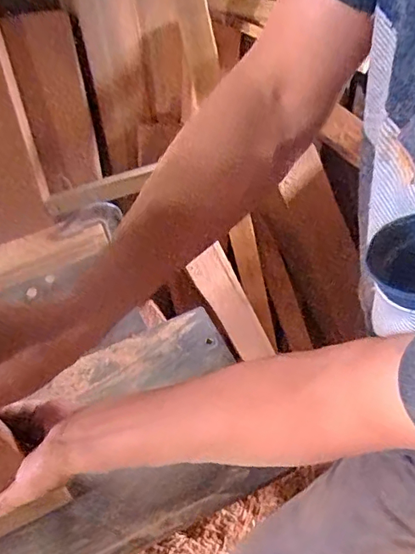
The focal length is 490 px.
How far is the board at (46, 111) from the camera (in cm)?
87.2
